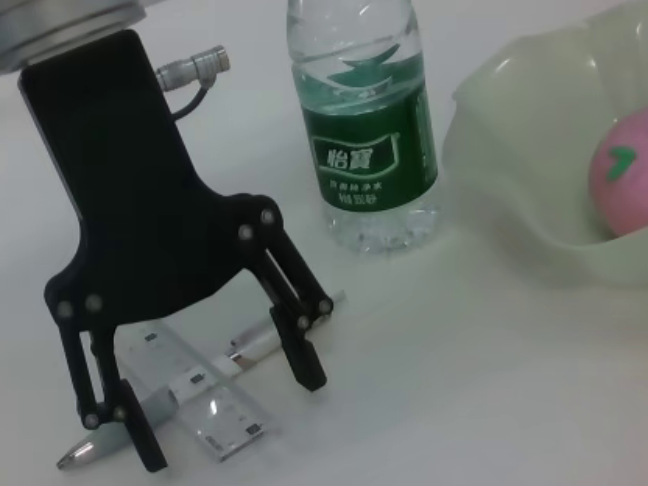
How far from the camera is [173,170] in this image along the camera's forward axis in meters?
0.31

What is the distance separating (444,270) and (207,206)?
0.537 ft

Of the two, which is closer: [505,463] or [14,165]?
[505,463]

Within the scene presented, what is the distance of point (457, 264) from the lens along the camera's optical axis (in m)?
0.45

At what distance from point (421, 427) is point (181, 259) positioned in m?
0.12

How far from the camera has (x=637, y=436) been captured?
35.1 cm

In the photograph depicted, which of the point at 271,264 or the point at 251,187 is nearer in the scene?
the point at 271,264

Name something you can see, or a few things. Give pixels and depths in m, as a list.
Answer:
- pen (169, 413): 0.404 m

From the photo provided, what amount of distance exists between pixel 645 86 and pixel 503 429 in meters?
0.23

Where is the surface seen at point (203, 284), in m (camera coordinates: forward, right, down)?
(0.327, -0.042, 0.014)

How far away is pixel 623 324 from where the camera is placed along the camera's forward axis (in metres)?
0.40

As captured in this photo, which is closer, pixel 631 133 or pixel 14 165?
pixel 631 133

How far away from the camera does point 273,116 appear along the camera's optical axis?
61.2 centimetres

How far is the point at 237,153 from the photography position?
1.906 ft

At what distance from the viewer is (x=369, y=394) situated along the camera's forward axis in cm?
39.3

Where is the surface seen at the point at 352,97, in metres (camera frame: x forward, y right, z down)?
(0.418, 0.013, -0.064)

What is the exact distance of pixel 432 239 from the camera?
473 mm

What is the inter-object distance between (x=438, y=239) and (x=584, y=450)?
0.490 ft
